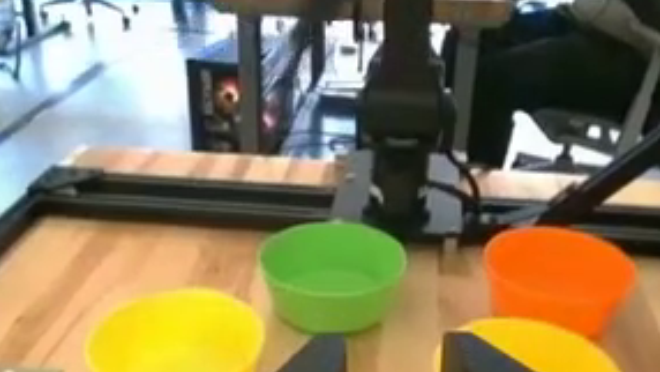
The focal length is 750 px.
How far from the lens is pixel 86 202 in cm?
77.4

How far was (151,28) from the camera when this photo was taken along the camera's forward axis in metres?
5.121

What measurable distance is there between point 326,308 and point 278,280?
7.3cm

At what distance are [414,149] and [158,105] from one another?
10.976 ft

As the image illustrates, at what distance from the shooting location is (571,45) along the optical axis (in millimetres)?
2446

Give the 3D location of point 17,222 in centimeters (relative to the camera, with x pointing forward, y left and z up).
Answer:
(73.3, 30.7, -3.7)

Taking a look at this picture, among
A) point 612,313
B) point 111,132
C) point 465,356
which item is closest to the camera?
point 465,356

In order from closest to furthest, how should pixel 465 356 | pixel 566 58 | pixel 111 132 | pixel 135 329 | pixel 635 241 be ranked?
1. pixel 465 356
2. pixel 135 329
3. pixel 635 241
4. pixel 566 58
5. pixel 111 132

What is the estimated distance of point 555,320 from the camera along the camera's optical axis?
1.863 ft

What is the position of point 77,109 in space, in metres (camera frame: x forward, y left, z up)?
(3.833, 1.284, 0.383)

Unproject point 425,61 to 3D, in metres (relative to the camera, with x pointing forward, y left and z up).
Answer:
(0.631, -0.080, 0.103)

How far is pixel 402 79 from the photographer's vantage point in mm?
640

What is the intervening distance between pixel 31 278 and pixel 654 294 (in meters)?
0.554

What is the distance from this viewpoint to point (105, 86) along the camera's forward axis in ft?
13.685

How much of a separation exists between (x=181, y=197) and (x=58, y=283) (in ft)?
0.586

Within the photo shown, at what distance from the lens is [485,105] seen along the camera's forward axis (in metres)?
2.525

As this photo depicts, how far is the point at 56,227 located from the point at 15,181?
2463 millimetres

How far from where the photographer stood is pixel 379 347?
22.61 inches

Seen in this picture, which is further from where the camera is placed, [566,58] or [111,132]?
[111,132]

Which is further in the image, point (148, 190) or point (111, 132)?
point (111, 132)

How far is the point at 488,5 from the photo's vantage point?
203.0 cm

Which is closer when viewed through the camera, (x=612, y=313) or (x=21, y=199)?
(x=612, y=313)

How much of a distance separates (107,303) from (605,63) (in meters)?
2.152
